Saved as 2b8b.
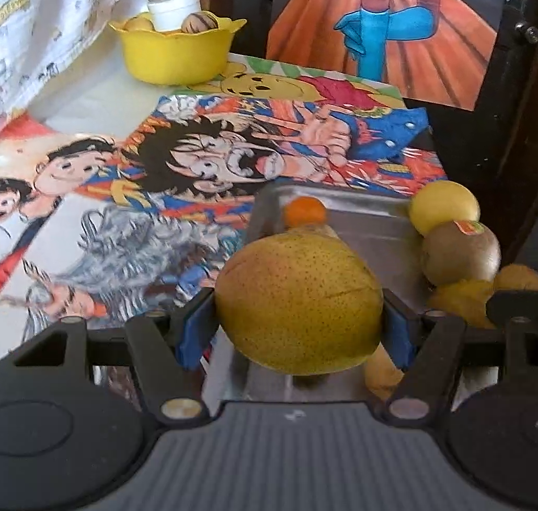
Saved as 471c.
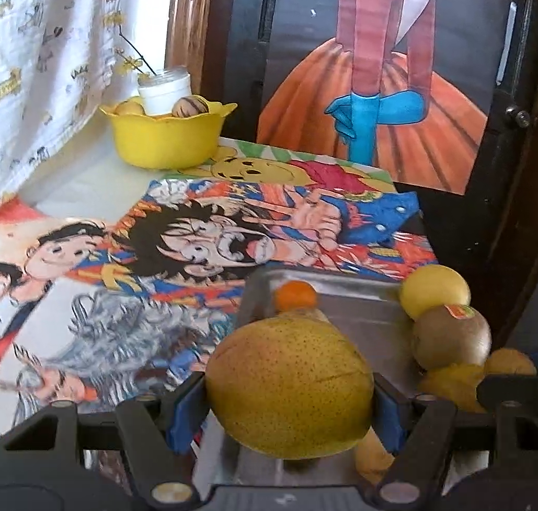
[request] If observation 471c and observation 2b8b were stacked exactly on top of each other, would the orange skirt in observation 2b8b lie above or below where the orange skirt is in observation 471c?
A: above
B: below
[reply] A
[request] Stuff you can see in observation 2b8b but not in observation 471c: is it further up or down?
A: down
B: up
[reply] A
